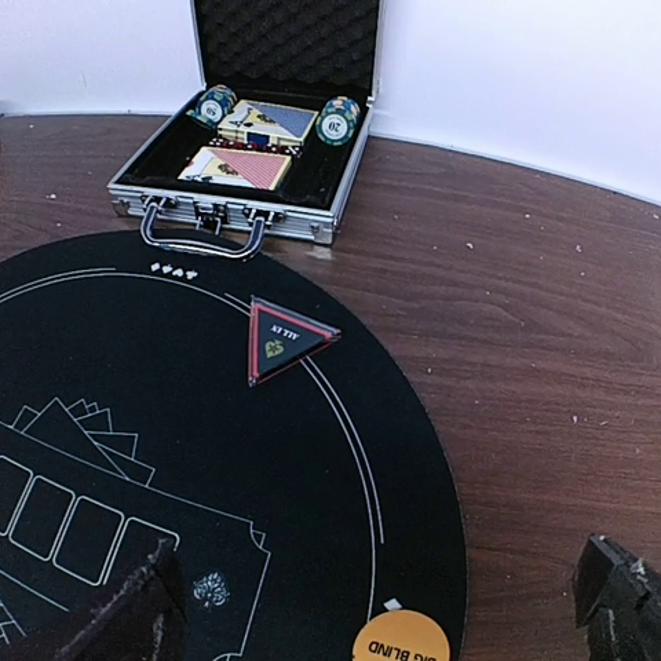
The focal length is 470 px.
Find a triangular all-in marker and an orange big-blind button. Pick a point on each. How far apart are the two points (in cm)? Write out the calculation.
Triangular all-in marker: pixel (285, 339), depth ≈ 30.1 cm
Orange big-blind button: pixel (401, 641), depth ≈ 19.7 cm
Difference across the image ≈ 16.5 cm
Depth difference = 30.1 - 19.7 = 10.4 cm
Total distance = sqrt(difference across the image^2 + depth difference^2) = sqrt(16.5^2 + 10.4^2) = 19.5 cm
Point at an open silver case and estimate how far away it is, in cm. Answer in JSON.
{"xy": [226, 221], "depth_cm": 36.0}
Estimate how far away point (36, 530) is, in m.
0.202
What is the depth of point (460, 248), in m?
0.387
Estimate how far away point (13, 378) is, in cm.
25.8
